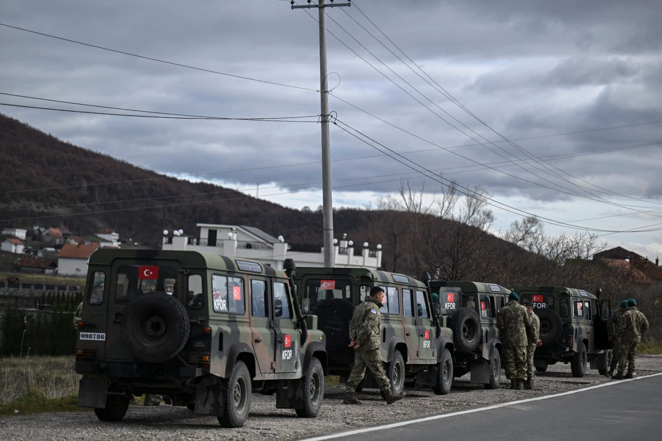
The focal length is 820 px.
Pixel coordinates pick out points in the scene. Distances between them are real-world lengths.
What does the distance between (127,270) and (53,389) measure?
5.09 metres

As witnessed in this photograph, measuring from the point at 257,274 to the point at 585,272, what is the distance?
3982cm

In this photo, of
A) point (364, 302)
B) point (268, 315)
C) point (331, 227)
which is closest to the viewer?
point (268, 315)

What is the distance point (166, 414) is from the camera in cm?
1197

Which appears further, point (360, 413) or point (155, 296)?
point (360, 413)

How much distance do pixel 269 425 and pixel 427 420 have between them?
2377mm

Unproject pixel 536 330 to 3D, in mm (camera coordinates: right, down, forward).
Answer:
(4755, 2542, 18906)

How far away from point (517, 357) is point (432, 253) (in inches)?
645

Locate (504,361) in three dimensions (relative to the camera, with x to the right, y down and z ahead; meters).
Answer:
(3.95, 3.19, 18.56)

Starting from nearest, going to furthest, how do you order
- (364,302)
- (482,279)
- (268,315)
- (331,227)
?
(268,315), (364,302), (331,227), (482,279)

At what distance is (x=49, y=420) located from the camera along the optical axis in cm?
1090

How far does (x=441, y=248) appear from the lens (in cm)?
3259

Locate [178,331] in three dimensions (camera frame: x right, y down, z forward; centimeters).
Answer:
(-179, 130, 959)

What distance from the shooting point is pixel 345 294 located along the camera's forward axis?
1458 centimetres

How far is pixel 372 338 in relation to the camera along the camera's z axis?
13.5 meters

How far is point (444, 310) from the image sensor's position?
60.4 feet

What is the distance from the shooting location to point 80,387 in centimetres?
1020

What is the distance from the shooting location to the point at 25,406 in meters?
12.2

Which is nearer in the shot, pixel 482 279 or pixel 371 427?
pixel 371 427

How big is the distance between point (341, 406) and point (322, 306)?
175 centimetres

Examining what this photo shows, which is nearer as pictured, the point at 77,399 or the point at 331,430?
the point at 331,430

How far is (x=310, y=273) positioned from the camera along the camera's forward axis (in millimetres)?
14789

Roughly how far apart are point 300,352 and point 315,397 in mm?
835
